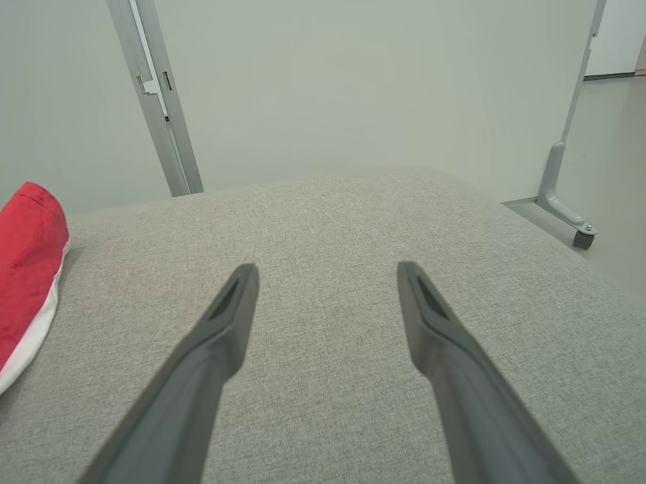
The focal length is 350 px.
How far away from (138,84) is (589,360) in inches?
31.63

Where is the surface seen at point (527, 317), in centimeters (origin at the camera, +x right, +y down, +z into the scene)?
(15.3, 5.7, 26.2)

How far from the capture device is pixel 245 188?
0.49 m

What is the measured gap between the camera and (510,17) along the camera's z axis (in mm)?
779

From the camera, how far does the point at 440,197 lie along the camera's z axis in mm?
442

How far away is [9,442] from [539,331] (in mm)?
353

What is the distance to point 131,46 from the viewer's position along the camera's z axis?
0.64 metres

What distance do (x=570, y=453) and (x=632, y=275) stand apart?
0.92 m

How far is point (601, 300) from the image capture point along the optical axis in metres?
0.28

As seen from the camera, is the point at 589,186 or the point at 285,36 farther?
the point at 589,186

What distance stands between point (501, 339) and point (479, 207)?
0.699 feet

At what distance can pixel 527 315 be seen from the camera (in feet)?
0.86

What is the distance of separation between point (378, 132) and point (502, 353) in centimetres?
69.8

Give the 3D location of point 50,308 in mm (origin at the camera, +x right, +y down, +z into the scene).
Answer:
(-226, 55, 274)

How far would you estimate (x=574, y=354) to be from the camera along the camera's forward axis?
0.23 m

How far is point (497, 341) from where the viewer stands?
0.24 m

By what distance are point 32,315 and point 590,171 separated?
1708 mm

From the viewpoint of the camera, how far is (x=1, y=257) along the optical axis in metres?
0.26

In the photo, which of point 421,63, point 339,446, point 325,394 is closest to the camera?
point 339,446

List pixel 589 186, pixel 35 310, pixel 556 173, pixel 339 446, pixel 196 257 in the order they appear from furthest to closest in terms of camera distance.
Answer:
pixel 589 186 > pixel 556 173 > pixel 196 257 > pixel 35 310 > pixel 339 446

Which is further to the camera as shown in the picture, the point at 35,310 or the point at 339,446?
the point at 35,310

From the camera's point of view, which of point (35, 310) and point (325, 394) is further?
point (35, 310)

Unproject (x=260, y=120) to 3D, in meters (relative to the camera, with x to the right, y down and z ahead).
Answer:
(-0.141, -0.271, 0.769)
